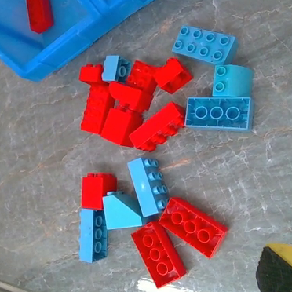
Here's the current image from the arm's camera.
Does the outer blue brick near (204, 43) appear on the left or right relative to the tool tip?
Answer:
right
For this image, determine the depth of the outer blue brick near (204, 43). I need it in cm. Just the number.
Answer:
32.9
